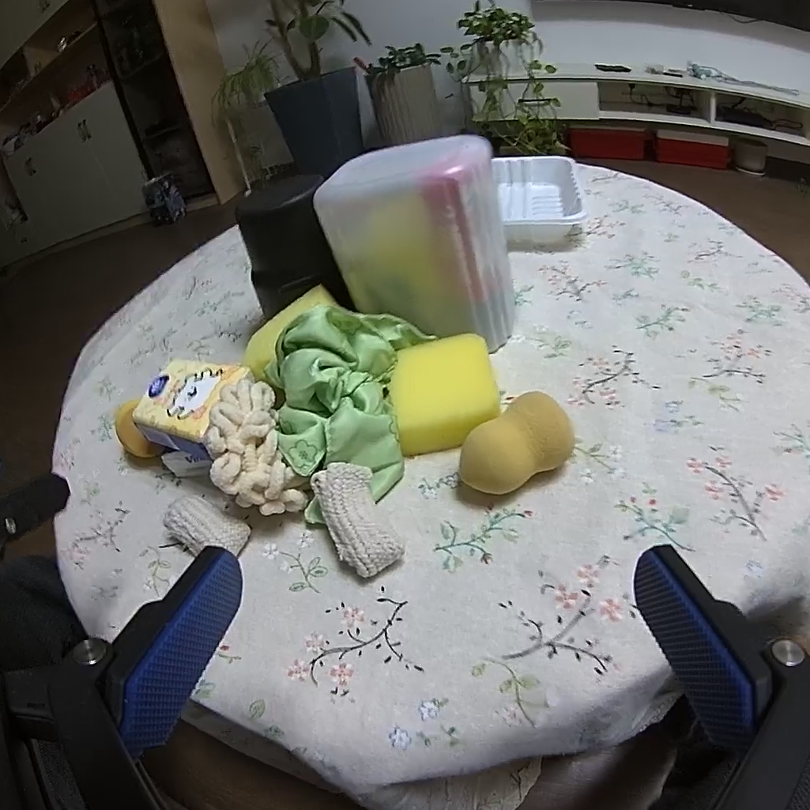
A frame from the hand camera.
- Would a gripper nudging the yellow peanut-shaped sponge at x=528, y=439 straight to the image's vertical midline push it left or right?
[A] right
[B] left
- [B]
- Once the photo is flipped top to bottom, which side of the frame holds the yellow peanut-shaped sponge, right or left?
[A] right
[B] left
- [A]
